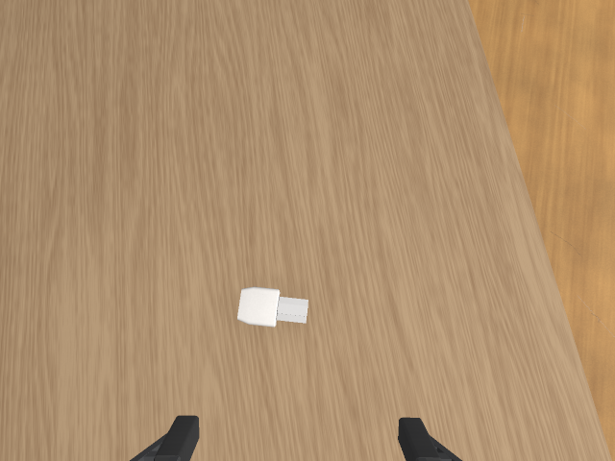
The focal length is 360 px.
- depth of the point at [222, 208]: 20.1 cm
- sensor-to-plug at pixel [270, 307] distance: 17.6 cm
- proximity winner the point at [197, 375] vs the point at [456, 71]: the point at [197, 375]
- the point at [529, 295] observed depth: 19.8 cm
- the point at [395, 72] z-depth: 22.9 cm
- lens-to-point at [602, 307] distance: 20.0 cm
